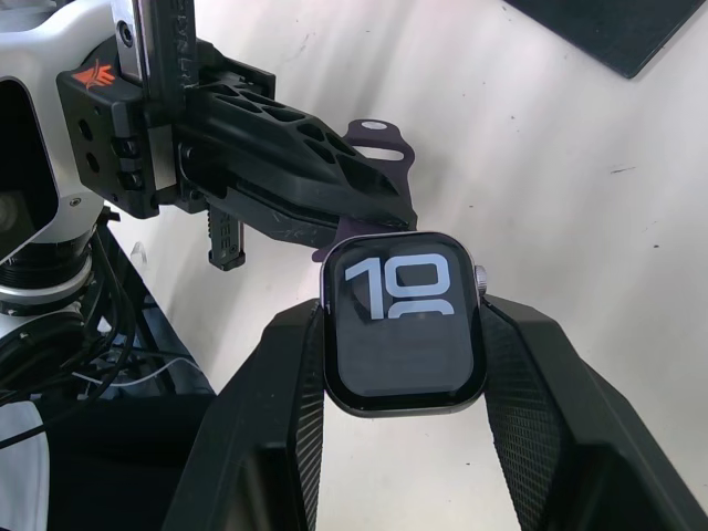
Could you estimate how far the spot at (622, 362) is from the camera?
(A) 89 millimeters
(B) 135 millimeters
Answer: (B) 135 millimeters
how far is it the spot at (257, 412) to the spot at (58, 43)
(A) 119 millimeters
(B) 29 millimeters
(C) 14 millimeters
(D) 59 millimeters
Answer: (A) 119 millimeters
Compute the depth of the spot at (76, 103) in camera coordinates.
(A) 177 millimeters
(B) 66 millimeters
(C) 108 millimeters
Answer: (C) 108 millimeters
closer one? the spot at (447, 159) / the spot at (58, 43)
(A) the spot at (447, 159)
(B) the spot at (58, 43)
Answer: (B) the spot at (58, 43)
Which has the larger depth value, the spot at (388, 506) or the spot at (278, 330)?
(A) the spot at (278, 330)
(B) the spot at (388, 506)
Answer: (B) the spot at (388, 506)
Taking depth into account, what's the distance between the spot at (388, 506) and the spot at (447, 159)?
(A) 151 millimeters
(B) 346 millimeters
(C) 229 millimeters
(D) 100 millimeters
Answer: (A) 151 millimeters
